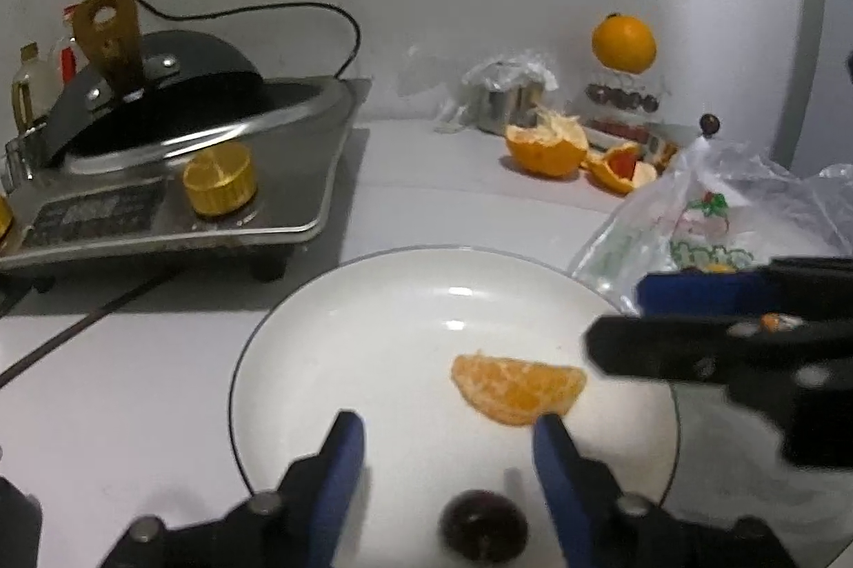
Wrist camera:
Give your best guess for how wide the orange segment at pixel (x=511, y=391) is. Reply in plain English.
A gripper closing on the orange segment at pixel (x=511, y=391) needs an opening of about 2.7 centimeters.
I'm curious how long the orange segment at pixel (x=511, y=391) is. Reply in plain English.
The physical length of the orange segment at pixel (x=511, y=391) comes to roughly 5.2 centimeters.
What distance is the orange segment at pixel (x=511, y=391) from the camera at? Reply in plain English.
The depth of the orange segment at pixel (x=511, y=391) is 16.6 centimeters.
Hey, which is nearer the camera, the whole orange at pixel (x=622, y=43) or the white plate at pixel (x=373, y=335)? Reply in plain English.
Depth-wise, of the whole orange at pixel (x=622, y=43) and the white plate at pixel (x=373, y=335), the nearer is the white plate.
